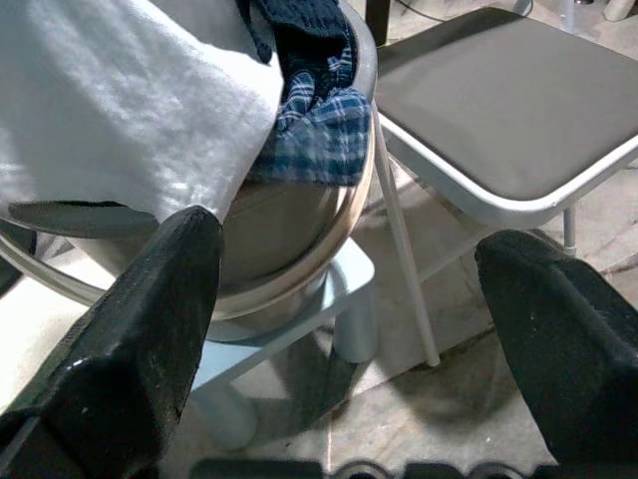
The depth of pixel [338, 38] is 29.1 centimetres.
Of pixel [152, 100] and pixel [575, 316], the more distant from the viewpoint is pixel [152, 100].
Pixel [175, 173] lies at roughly 17.8 centimetres from the camera.
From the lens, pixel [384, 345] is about 78.9 centimetres away.
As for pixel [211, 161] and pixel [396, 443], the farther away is pixel [396, 443].
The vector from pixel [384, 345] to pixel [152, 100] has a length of 70.6 centimetres.
